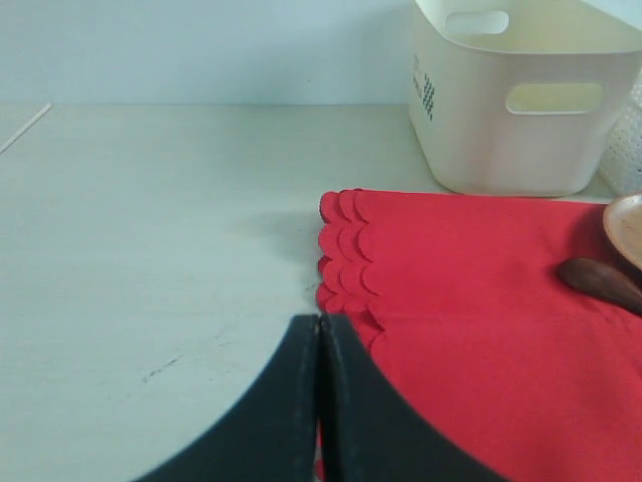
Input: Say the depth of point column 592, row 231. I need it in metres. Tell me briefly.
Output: The distance between the lens and point column 592, row 231 is 0.420 m.
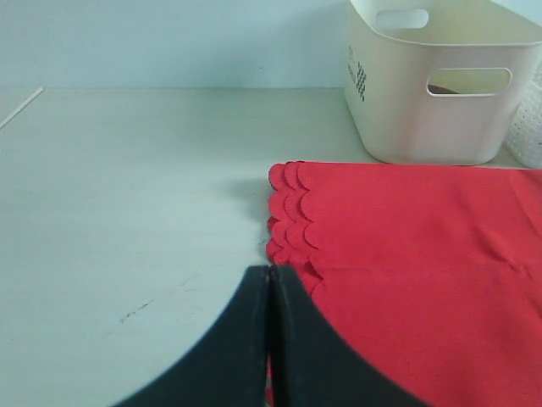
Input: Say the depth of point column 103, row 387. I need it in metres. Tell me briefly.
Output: The distance between the lens and point column 103, row 387 is 0.273 m.
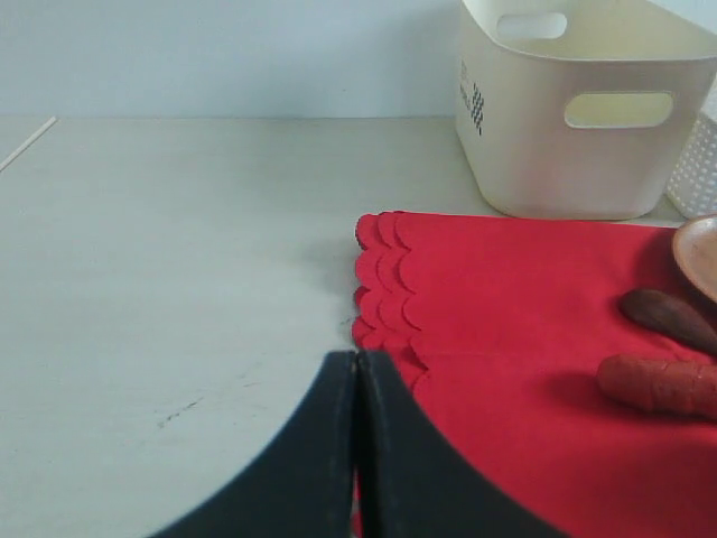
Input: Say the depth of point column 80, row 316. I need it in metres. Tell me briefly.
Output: The distance between the lens and point column 80, row 316 is 0.386 m.
